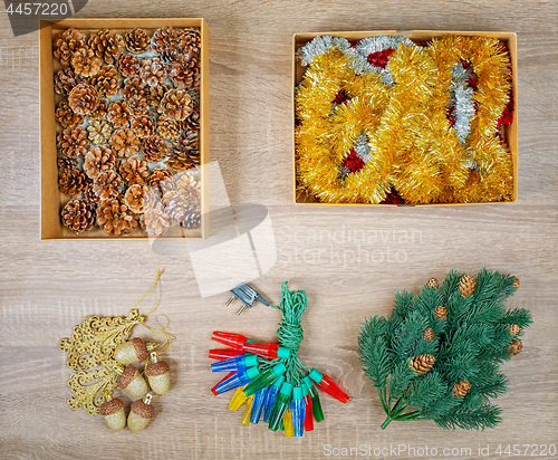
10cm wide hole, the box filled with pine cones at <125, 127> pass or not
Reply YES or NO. NO
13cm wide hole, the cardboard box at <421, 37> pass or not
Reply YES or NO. NO
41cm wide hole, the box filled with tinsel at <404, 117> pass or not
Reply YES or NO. YES
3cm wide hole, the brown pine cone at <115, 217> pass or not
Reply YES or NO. NO
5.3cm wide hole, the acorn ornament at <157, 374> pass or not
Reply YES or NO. YES
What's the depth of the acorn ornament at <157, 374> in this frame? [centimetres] Estimated at 68.8cm.
